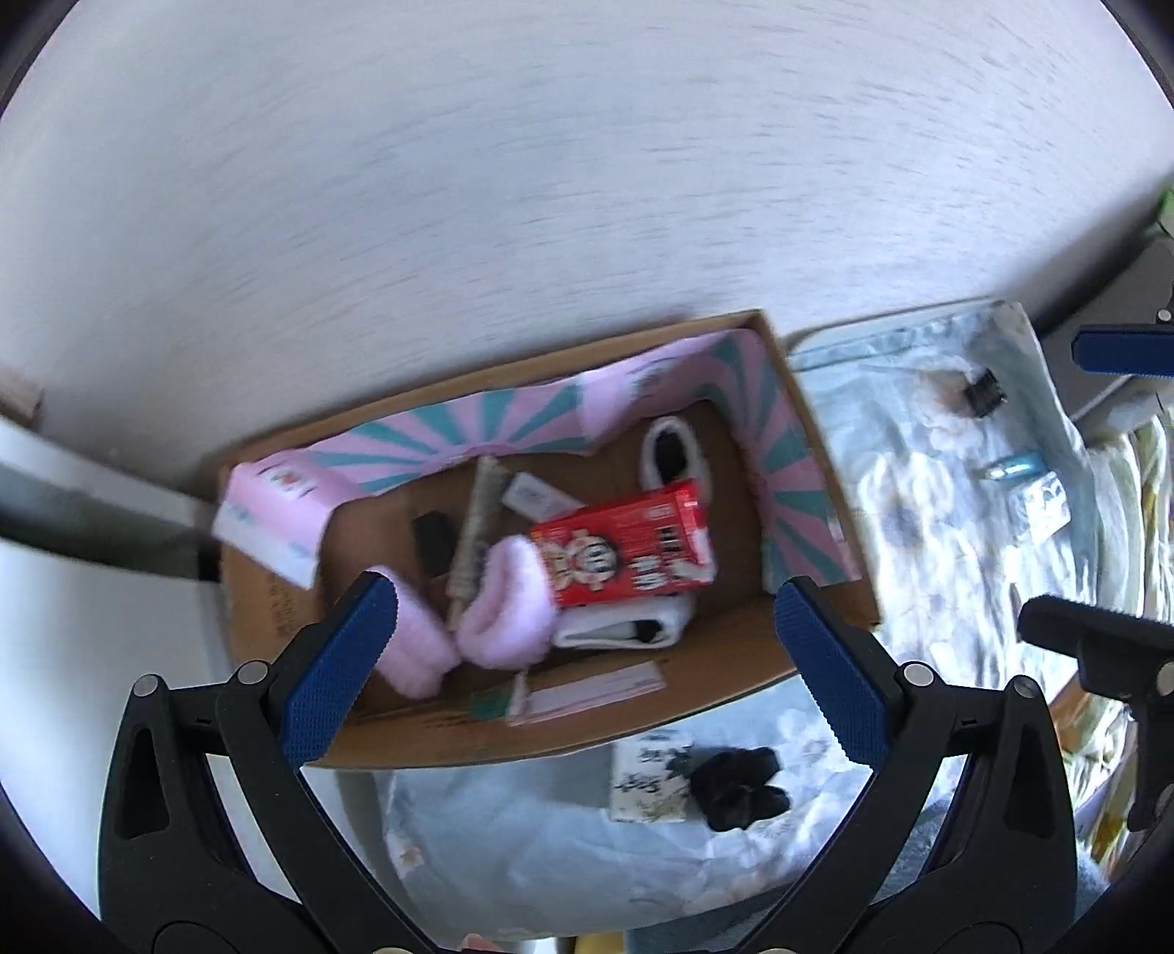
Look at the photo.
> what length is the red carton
About 9.4 cm.
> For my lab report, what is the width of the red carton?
About 5.6 cm.
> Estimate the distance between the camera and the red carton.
About 24.2 cm.
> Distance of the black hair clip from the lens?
About 23.6 cm.
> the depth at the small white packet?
About 25.9 cm.
